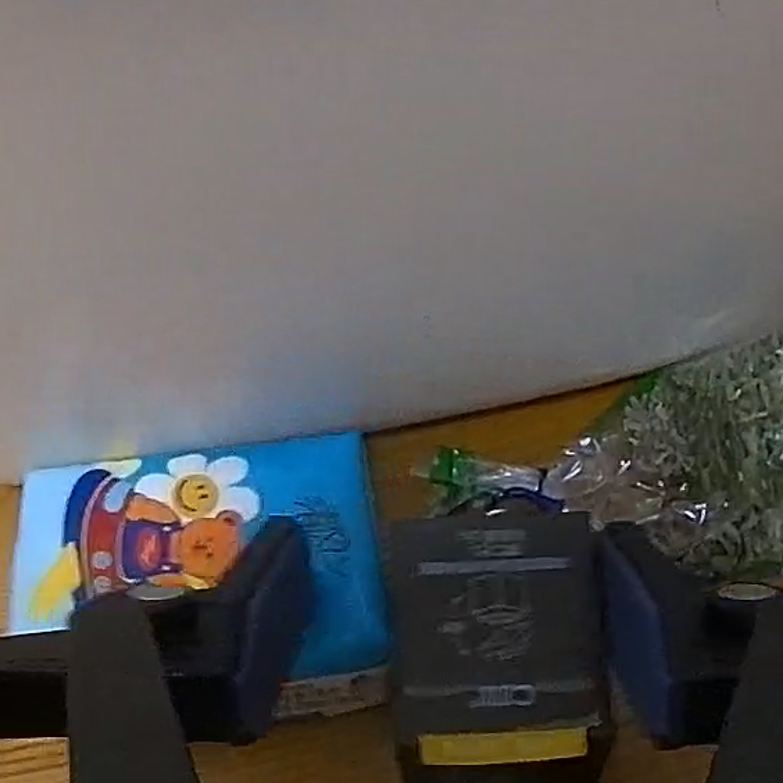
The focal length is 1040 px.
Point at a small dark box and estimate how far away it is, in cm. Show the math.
Pixel: (493, 600)
Endpoints: (392, 677), (601, 659)
Size in pixels = √((601 - 392)² + (677 - 659)²) = 210 px
Physical size ≈ 2.7 cm
Distance = focal length × physical size / size in pixels = 1040 × 2.7 / 210 = 13.4 cm
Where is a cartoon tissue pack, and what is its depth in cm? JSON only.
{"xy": [114, 525], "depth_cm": 17.1}
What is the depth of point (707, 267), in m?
0.186
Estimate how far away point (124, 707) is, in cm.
7.9
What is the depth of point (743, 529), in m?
0.170
